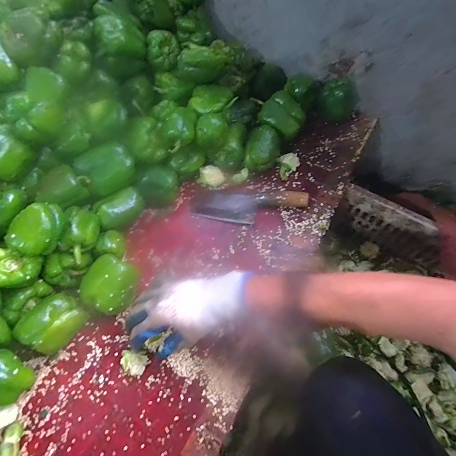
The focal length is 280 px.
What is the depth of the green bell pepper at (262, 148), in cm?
57.1
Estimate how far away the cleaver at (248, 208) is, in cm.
53.0
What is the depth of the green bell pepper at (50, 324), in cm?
43.3
